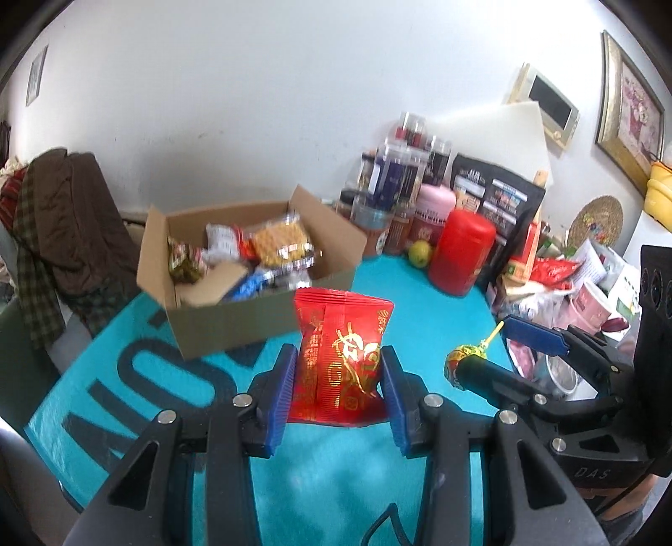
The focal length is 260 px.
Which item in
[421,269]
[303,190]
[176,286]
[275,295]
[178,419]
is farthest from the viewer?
[421,269]

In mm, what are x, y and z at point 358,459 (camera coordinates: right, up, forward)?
(23, -174, 213)

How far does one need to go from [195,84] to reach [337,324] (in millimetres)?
781

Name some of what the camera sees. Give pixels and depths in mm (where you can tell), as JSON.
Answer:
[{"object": "cardboard box", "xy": [248, 269], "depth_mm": 376}, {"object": "yellow-green fruit", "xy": [420, 252], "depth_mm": 502}, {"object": "black bag", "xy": [504, 198], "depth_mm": 409}, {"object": "red canister", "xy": [462, 252], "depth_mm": 413}, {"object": "brown coat", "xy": [71, 219]}, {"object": "lollipop", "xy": [459, 353], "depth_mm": 127}]

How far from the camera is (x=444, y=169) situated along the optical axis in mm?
466

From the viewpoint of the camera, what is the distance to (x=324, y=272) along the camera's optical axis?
0.392 m

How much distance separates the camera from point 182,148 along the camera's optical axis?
1.953 feet

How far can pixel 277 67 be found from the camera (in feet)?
1.489

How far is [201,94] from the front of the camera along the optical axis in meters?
0.495

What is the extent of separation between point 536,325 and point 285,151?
2.098 feet

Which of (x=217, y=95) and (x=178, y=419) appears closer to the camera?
(x=178, y=419)

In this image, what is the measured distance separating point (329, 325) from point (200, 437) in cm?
7.2

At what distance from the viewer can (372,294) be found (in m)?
0.428

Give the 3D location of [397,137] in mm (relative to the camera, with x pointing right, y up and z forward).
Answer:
(141, 330, 501)

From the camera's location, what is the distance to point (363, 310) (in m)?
0.123

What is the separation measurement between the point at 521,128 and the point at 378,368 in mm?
688

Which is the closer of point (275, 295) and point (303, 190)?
point (275, 295)

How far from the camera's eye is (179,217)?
0.365 meters
